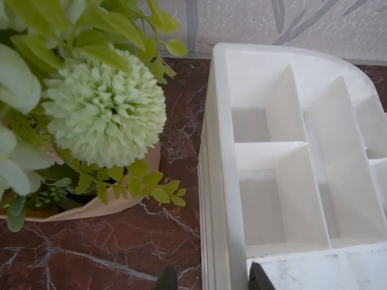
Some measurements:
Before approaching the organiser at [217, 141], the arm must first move 0.3 centimeters to the right and 4.4 centimeters up.
